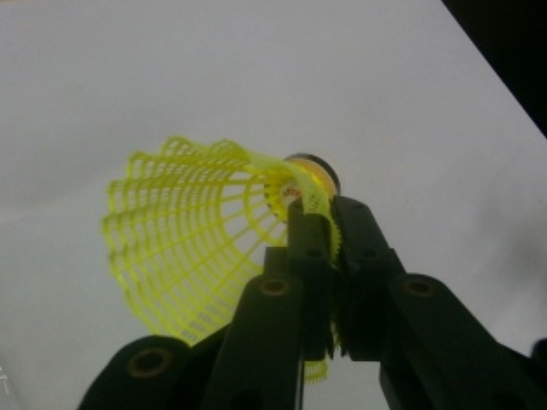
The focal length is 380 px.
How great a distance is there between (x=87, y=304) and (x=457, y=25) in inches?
20.11

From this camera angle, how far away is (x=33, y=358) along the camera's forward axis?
22.0 centimetres

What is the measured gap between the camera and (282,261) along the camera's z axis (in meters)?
0.09

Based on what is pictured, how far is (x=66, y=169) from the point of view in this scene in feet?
0.85

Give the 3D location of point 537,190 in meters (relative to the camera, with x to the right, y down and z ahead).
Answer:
(0.306, -0.017, 0.421)

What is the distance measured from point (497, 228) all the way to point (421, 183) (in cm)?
10.0

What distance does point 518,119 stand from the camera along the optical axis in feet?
1.48

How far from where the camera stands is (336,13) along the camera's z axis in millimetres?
399

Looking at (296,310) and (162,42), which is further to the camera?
(162,42)

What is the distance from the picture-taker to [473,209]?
0.38m

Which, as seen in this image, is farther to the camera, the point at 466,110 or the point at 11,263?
the point at 466,110

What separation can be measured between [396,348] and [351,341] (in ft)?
0.04

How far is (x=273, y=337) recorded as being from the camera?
0.198 feet

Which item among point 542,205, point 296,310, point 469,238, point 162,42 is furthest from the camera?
point 542,205

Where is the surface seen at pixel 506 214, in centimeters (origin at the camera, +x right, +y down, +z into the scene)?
(25.0, 1.0, 39.2)

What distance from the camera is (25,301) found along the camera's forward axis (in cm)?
22.7

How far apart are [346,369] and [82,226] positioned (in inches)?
8.39
